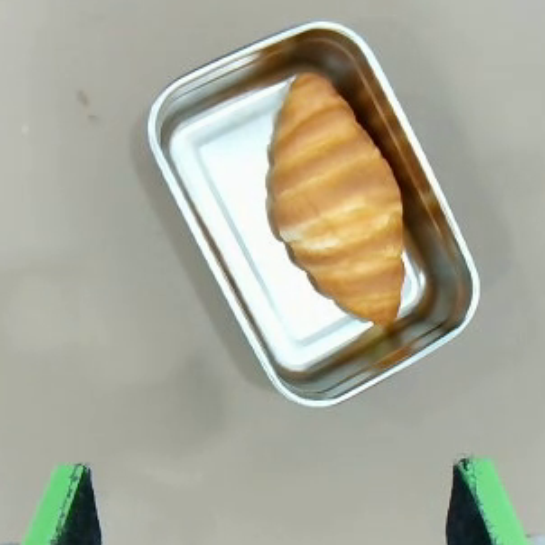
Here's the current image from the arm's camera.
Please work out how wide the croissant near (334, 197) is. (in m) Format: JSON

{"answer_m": 0.071}

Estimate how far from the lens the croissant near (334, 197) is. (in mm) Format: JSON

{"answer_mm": 339}

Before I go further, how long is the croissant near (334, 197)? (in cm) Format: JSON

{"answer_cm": 12.5}

